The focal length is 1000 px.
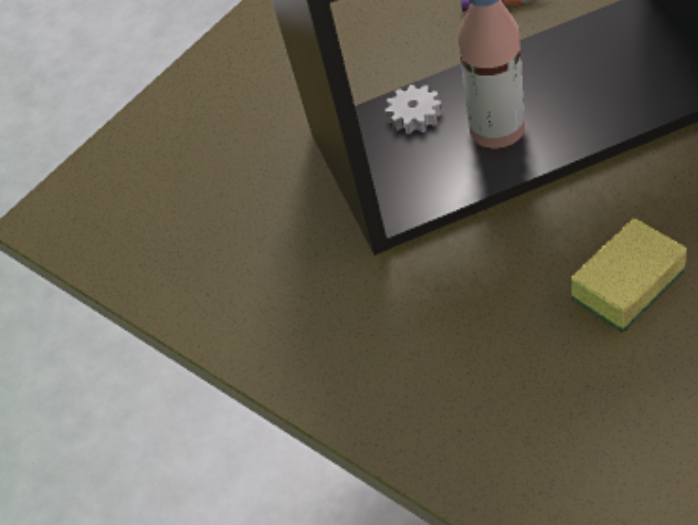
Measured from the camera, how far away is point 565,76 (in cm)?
107.7

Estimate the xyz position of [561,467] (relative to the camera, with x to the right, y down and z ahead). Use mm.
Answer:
(174, 168, 822)

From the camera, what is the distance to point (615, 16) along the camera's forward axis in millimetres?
1122

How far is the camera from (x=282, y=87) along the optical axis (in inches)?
46.31

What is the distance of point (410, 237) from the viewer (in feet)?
3.26

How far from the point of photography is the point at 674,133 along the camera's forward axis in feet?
3.35

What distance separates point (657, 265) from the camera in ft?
2.90

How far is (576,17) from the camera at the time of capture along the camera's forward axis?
1132mm

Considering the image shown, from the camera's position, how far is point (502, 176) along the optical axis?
39.60 inches

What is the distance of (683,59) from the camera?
1.06 metres

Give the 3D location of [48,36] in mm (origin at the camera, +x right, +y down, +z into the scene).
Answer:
(-792, -593, 2641)
